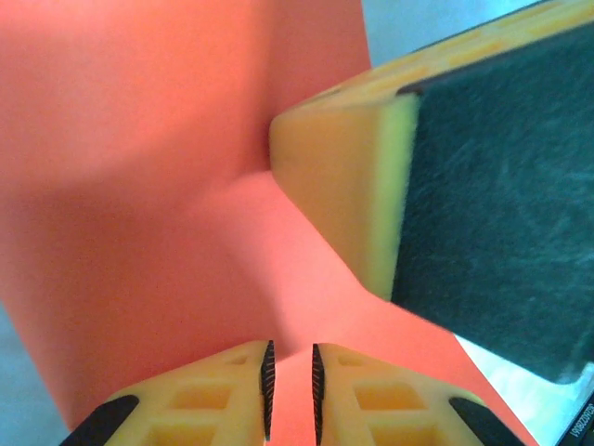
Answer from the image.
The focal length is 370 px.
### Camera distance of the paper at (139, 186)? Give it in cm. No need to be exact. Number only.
7

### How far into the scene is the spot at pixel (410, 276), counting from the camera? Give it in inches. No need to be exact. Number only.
2

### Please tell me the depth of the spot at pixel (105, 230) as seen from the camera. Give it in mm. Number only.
67

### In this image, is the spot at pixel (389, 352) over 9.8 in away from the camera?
no

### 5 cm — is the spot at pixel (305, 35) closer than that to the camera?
no

